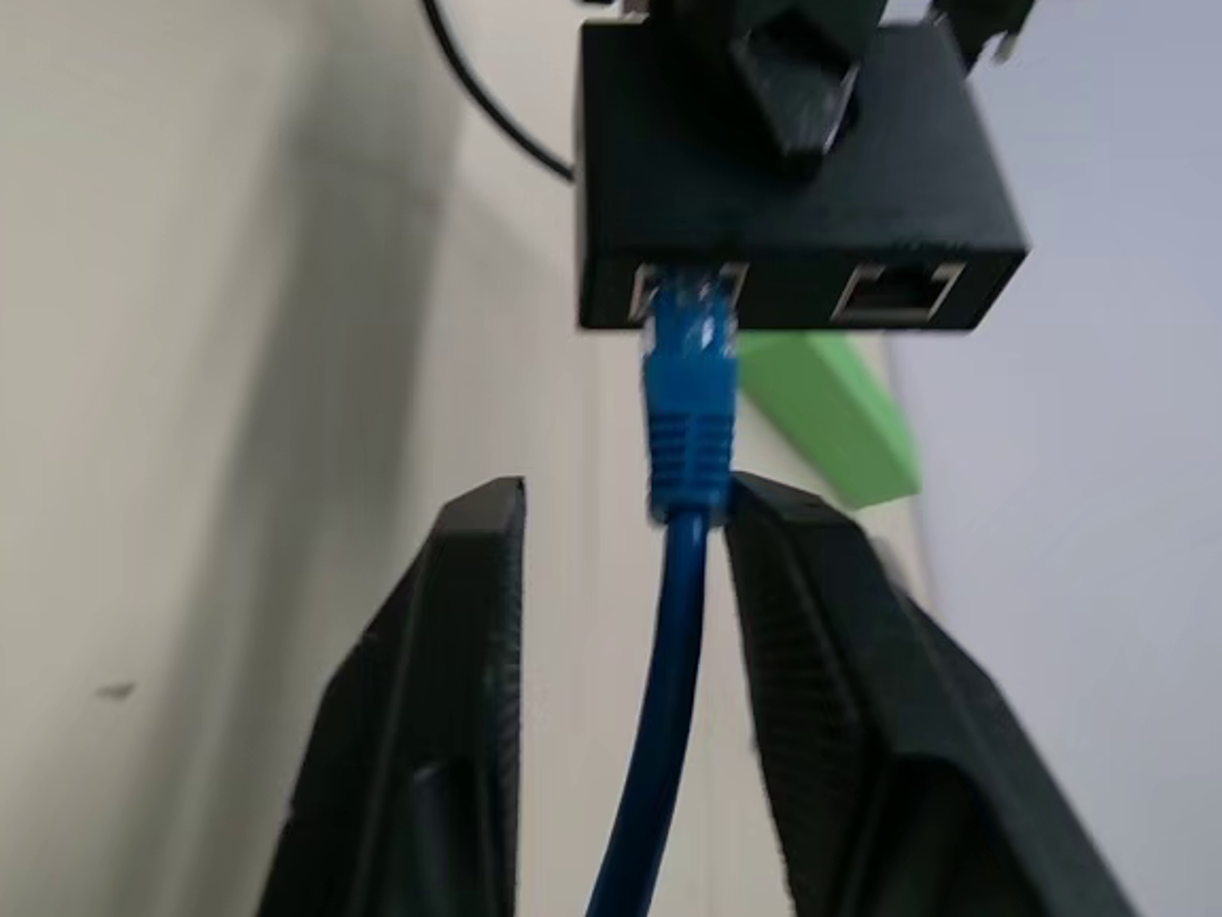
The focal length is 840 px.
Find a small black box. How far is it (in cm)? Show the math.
Location: (904, 236)
Opposite edges: (578, 177), (1000, 177)
Size in pixels = 1000 - 578 = 422 px
Real size ≈ 5.5 cm
Depth = focal length × real size / size in pixels = 840 × 5.5 / 422 = 10.9 cm
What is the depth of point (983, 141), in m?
0.11
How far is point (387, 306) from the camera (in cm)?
23.4
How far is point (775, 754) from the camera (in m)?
0.08
